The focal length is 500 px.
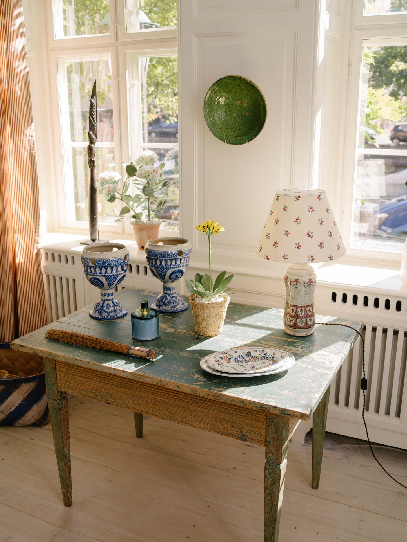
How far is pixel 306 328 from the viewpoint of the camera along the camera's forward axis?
181 cm

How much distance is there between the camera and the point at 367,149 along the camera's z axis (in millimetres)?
2357

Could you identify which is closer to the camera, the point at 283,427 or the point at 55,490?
the point at 283,427

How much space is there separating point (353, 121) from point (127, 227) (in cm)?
140

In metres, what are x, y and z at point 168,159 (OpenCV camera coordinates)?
(-0.20, -0.63, 2.81)

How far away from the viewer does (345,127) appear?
92.4 inches

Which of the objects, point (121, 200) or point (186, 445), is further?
point (121, 200)

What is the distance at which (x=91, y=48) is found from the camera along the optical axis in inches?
111

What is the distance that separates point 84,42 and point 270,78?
1.29 m

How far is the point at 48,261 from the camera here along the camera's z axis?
290 centimetres

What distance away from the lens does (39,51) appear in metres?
2.93

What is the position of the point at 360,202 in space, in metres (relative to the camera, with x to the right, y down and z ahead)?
(0.76, -0.34, 2.43)

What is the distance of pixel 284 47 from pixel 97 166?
140 centimetres

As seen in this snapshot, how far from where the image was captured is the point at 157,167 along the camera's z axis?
2.52 m

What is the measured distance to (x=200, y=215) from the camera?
2.40 meters

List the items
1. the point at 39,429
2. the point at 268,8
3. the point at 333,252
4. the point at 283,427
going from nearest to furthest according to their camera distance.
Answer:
the point at 283,427
the point at 333,252
the point at 268,8
the point at 39,429

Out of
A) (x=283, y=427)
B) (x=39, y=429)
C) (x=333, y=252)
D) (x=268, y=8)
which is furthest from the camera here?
(x=39, y=429)

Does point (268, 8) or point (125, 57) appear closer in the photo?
point (268, 8)

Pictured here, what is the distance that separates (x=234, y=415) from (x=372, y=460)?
109 cm

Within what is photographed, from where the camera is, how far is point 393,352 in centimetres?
222

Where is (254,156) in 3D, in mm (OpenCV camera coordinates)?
(227, -512, 2225)

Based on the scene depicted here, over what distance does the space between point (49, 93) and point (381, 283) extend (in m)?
2.23

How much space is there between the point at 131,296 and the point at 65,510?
895 mm
